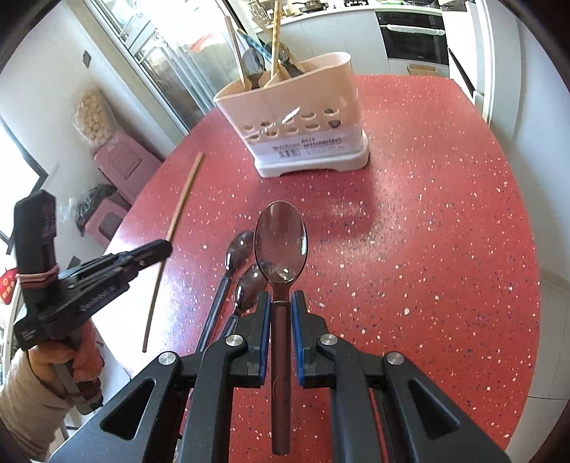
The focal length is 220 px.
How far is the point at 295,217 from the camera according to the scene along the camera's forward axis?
13.3 centimetres

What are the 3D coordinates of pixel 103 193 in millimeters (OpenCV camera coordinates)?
(-1165, -330, 1085)

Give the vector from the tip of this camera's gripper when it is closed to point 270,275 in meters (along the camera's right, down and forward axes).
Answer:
(-0.006, -0.019, -0.006)

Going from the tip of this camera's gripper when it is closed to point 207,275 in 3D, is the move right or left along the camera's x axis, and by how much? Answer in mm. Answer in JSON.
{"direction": "left", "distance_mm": 83}

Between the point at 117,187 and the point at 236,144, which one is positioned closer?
the point at 236,144

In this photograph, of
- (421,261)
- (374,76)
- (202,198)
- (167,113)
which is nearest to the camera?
(421,261)

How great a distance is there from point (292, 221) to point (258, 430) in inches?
6.88

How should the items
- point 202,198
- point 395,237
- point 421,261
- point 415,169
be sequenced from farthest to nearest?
point 202,198, point 415,169, point 395,237, point 421,261

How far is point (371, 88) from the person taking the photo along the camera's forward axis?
346mm

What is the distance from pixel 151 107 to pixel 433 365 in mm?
1359

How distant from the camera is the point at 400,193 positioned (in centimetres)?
20.1

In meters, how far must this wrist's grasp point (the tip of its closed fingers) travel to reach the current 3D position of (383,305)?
0.088

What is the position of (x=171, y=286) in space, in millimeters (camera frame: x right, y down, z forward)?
(-141, 57, 259)

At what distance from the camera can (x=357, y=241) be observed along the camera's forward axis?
19.5 centimetres

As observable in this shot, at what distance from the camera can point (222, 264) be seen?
24.4cm

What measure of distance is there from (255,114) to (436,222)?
0.214 m

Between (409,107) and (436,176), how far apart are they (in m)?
0.180

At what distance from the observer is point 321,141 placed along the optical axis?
0.220 m

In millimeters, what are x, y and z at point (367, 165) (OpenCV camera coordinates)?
(106, -94, 238)

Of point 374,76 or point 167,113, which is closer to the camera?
point 374,76

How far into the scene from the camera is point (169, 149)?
1.148 m

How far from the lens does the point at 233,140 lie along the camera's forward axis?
15.97 inches

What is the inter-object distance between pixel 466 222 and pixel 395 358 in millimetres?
178

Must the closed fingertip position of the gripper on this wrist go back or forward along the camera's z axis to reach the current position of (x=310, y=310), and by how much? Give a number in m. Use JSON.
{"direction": "forward", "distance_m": 0.050}

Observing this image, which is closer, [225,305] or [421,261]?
[421,261]

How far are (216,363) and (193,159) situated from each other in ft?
1.541

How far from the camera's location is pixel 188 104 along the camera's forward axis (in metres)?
0.882
